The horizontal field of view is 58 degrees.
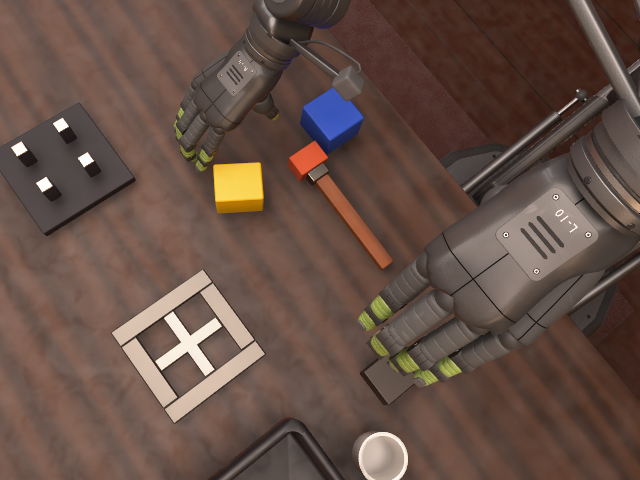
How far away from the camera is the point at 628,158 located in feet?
0.866

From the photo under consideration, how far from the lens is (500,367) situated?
75.1 cm

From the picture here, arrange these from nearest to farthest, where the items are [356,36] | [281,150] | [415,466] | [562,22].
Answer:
1. [415,466]
2. [281,150]
3. [356,36]
4. [562,22]

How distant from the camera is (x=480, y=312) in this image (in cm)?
31.4

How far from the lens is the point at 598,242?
11.47 inches

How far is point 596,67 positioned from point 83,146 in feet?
5.199

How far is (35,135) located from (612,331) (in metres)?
1.447

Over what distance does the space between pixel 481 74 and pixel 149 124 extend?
1213 mm

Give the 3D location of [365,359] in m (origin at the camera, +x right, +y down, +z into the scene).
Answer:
(0.057, 0.151, 0.733)

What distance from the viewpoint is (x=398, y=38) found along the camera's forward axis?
1.703 meters

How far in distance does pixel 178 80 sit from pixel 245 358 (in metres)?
0.392

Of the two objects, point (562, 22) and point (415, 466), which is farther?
point (562, 22)

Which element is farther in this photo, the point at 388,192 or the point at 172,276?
the point at 388,192

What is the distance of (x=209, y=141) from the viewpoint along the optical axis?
68.7 centimetres

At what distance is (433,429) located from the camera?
0.720m

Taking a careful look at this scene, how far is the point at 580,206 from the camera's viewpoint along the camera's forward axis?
29.1cm

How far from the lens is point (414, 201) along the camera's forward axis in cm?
79.8

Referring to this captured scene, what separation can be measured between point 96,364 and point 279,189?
0.315 meters

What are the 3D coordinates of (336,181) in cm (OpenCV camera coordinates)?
(2.2, -8.0, 79.3)

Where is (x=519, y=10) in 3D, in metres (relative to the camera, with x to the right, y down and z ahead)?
(0.614, -0.706, 1.790)

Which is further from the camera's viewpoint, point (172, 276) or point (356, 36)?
point (356, 36)

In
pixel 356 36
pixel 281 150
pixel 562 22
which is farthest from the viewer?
pixel 562 22

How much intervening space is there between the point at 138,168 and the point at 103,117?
0.087 m
